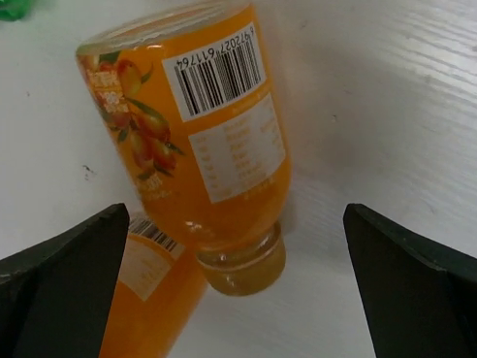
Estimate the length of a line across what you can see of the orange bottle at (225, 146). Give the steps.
Physical span ≈ 5.5 cm
Opposite edges: (131, 176), (282, 129)
Apparent span = √((282 - 131)² + (176 - 129)²) = 158 px
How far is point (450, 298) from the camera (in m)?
0.07
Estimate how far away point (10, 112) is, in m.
0.22
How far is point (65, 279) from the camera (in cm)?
9.7
